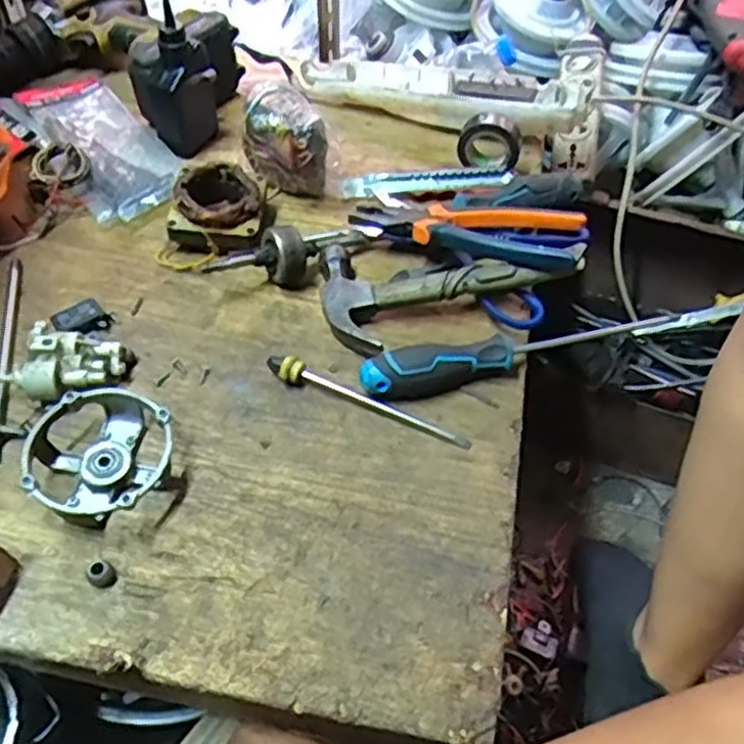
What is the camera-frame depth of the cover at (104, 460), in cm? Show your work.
Edge pixels: (20, 458), (171, 458)
Real size parallel to the image plane ≈ 9.9 cm
Size in the image = 171 - 20 = 151 px
Focal length ≈ 740 px
Distance from the camera = focal length * real size / size in the image = 740 * 9.9 / 151 = 48.5 cm
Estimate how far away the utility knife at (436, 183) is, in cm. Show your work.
Edge pixels: (339, 187), (512, 178)
Real size parallel to the image plane ≈ 15.8 cm
Size in the image = sqrt((512 - 339)^2 + (187 - 178)^2) = 173 px
Distance from the camera = focal length * real size / size in the image = 740 * 15.8 / 173 = 67.6 cm
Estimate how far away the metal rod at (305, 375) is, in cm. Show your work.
Edge pixels: (270, 356), (464, 449)
Real size parallel to the image plane ≈ 15.5 cm
Size in the image = sqrt((464 - 270)^2 + (449 - 356)^2) = 215 px
Distance from the camera = focal length * real size / size in the image = 740 * 15.5 / 215 = 53.3 cm
